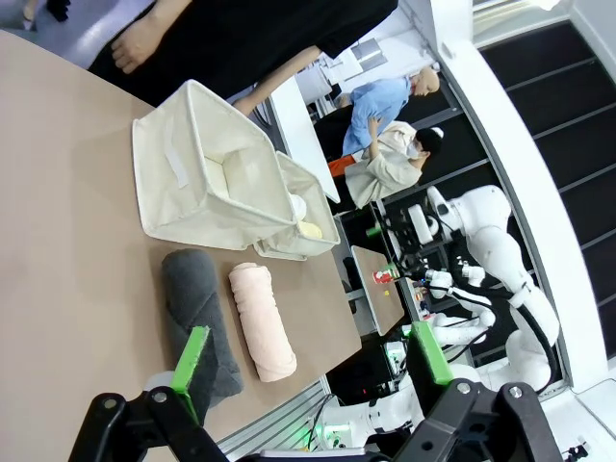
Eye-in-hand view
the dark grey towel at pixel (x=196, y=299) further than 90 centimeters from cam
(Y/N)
N

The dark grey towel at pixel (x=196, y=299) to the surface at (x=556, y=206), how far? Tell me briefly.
About 409.5 centimeters apart.

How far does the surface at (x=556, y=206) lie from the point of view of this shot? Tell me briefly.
Roughly 323.2 centimeters.

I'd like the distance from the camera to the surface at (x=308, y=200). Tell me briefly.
102.1 centimeters from the camera.

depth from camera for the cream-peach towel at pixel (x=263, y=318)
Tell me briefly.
The camera is 58.7 centimeters from the cream-peach towel at pixel (x=263, y=318).

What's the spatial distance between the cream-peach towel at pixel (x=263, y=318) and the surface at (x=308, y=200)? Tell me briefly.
Close to 50.4 centimeters.

